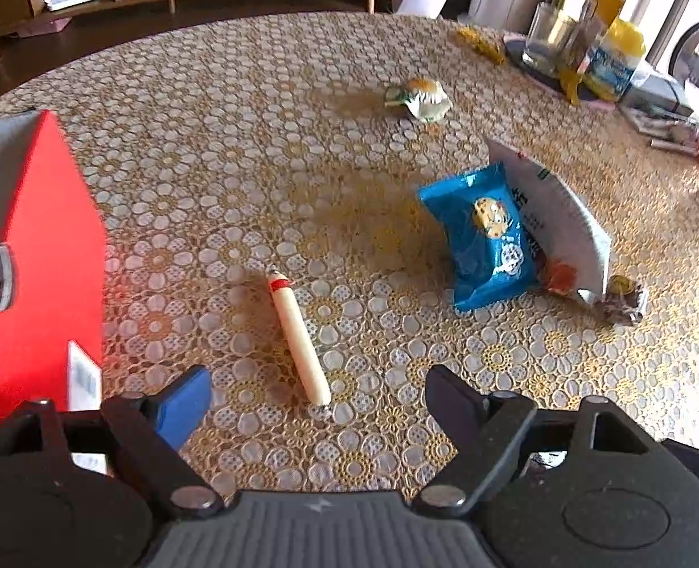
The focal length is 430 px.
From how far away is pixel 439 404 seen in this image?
0.437ft

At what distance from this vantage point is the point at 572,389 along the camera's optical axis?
242 mm

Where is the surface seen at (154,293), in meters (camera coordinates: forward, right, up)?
(0.237, -0.116, -0.006)

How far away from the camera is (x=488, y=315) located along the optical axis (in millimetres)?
261

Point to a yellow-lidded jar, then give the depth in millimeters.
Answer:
[614,56], 396 millimeters

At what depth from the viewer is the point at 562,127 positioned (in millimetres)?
397

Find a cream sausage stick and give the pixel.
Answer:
[298, 341]

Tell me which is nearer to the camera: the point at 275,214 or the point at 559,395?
the point at 559,395

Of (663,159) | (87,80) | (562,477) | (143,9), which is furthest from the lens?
(143,9)

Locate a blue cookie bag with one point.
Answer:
[486,238]

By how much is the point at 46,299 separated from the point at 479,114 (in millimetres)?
384

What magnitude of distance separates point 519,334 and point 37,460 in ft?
0.851

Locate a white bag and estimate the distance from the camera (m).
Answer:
(557,226), 0.255 m

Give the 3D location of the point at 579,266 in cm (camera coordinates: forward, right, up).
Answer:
(24.0, 14.5, 1.0)

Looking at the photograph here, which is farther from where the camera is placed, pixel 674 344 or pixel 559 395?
pixel 674 344

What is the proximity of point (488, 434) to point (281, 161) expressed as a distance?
10.45 inches

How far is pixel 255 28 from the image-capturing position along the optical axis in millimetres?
418

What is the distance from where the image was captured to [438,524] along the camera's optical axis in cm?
5.3

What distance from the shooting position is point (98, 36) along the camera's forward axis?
1231 mm

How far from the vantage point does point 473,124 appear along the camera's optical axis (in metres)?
0.367

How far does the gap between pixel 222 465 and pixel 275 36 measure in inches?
16.77

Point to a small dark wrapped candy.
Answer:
(621, 300)

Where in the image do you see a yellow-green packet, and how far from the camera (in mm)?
(417, 98), 323 mm
